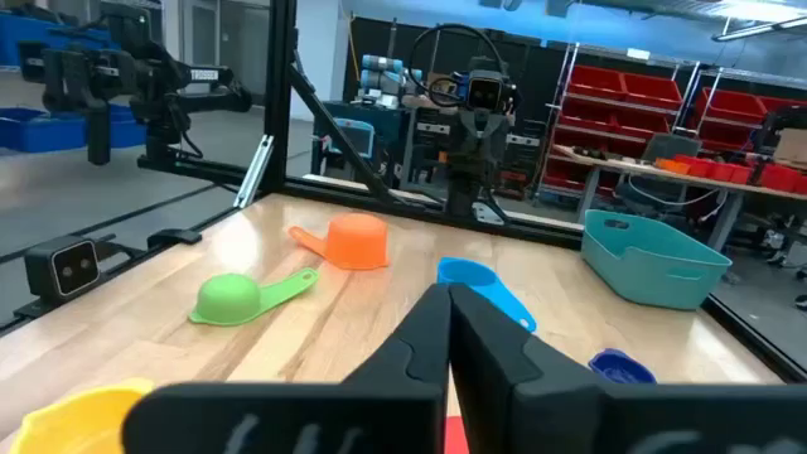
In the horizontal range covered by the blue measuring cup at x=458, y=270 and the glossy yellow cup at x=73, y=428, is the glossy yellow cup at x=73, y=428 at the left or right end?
left

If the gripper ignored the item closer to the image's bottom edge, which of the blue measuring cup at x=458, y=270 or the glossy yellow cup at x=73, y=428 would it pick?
the blue measuring cup

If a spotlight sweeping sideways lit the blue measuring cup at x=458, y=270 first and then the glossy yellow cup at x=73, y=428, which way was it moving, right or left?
left

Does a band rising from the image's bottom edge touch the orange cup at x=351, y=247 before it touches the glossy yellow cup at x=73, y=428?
no

